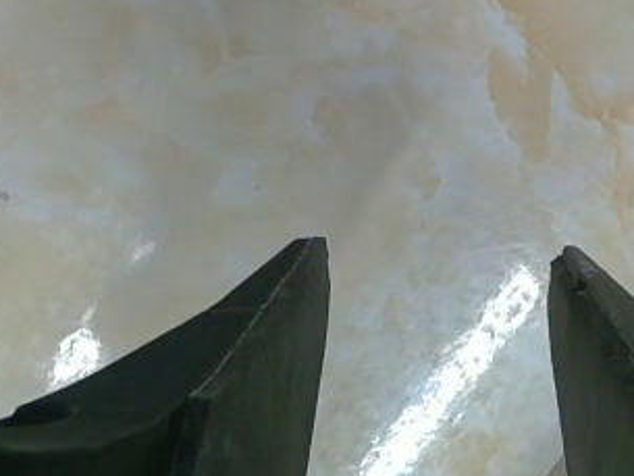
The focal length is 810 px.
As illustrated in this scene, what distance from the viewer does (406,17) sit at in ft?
0.61

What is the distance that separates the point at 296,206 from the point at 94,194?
0.04 m

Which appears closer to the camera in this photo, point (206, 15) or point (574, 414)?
point (574, 414)

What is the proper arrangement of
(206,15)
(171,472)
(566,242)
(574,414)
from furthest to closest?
(566,242)
(206,15)
(574,414)
(171,472)

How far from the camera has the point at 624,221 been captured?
0.20 m

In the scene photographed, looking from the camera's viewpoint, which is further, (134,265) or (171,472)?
(134,265)

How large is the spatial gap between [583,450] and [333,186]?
9.8 centimetres

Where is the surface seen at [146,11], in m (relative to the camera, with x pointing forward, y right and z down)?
(0.180, -0.037, -0.050)

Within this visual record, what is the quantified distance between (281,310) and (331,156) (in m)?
0.08

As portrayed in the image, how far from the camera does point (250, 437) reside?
0.319ft

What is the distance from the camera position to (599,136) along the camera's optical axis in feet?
0.65

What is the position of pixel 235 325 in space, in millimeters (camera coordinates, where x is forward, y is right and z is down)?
(106, -10, 11)

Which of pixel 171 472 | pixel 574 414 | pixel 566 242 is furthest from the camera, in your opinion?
pixel 566 242

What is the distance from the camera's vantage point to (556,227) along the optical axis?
0.662 feet

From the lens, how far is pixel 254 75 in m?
0.18

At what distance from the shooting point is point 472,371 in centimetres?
20.8

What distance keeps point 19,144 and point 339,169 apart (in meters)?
0.07

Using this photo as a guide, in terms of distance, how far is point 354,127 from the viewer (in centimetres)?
19.0

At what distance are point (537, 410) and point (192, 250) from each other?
98mm

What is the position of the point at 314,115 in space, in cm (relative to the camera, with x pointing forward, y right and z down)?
(18.9, 0.0, -2.9)

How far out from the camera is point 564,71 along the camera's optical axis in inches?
7.57

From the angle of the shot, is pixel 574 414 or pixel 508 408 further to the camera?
pixel 508 408

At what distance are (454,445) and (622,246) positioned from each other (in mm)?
68
